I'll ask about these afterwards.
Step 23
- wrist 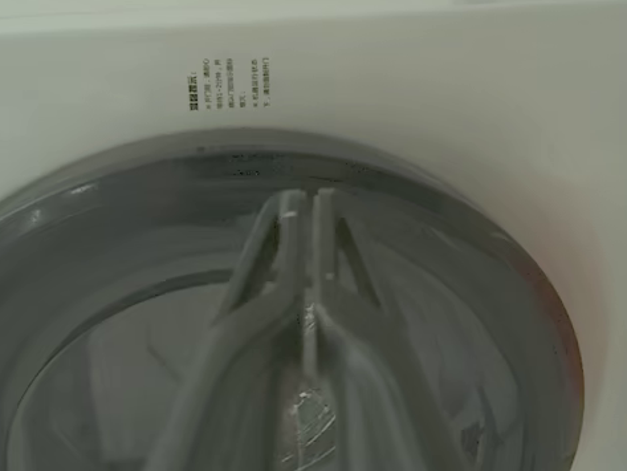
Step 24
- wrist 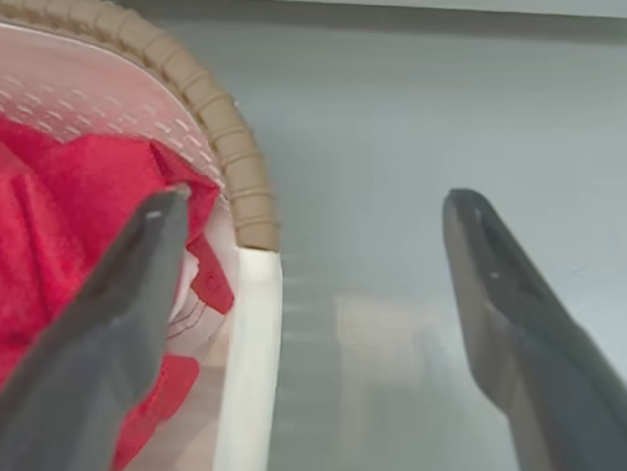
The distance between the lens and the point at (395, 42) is 296 mm.
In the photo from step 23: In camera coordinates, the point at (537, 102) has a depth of 399 mm.
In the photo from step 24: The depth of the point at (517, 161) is 280 mm.
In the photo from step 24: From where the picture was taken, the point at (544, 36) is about 288 mm away.
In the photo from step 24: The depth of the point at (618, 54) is 280 mm.
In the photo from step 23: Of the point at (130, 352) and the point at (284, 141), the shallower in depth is the point at (284, 141).
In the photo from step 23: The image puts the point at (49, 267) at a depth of 373 mm.
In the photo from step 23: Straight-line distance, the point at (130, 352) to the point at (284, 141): 184 mm.
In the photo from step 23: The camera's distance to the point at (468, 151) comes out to 404 mm.
